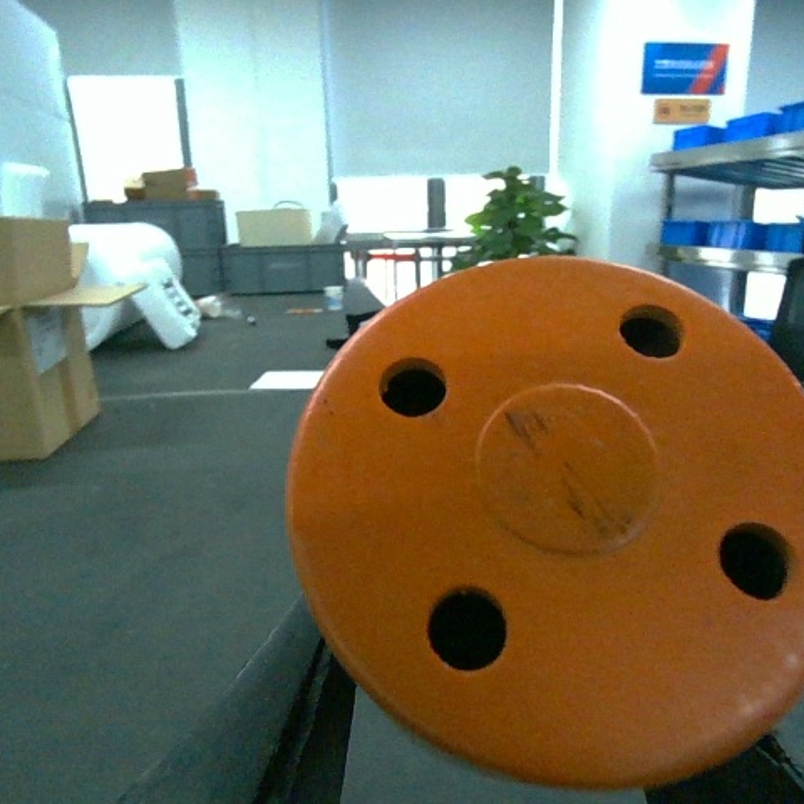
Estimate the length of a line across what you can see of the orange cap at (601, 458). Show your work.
True size ~ 5.5 cm
Edge pixels: (454, 753), (686, 288)
Apparent size = sqrt((686 - 454)**2 + (753 - 288)**2) = 520 px
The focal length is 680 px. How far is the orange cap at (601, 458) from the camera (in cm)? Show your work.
Depth = focal length * true size / apparent size = 680 * 5.5 / 520 = 7.2 cm
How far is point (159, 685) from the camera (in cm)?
57.0
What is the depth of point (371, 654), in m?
0.07
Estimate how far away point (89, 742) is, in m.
0.51
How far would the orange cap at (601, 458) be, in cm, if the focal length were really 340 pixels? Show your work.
Depth = focal length * true size / apparent size = 340 * 5.5 / 520 = 3.6 cm
